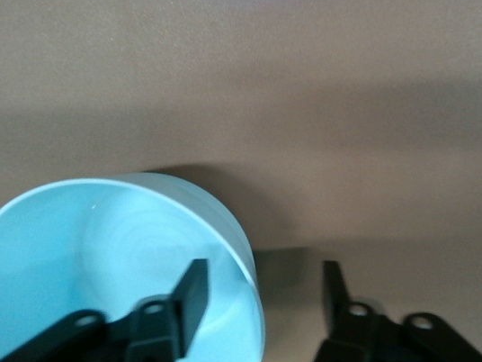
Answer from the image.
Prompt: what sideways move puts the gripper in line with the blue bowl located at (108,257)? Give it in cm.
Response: Something like 8.0 centimeters left.

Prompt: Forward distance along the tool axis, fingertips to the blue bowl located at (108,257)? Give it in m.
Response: 0.011 meters or so.

